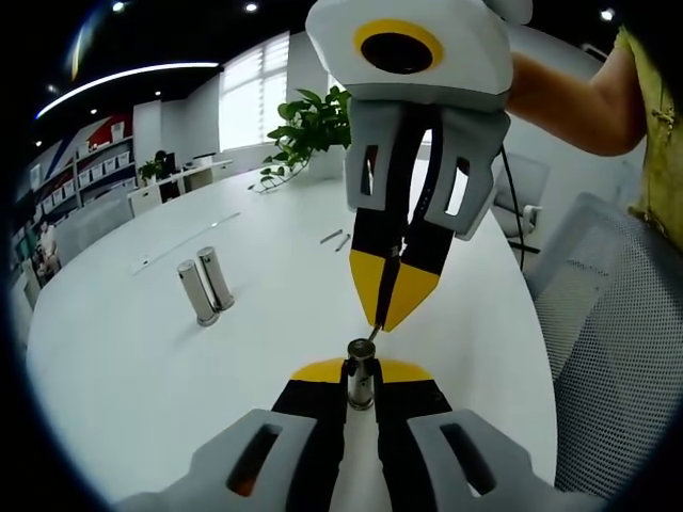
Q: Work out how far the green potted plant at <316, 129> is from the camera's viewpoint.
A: 0.629 m
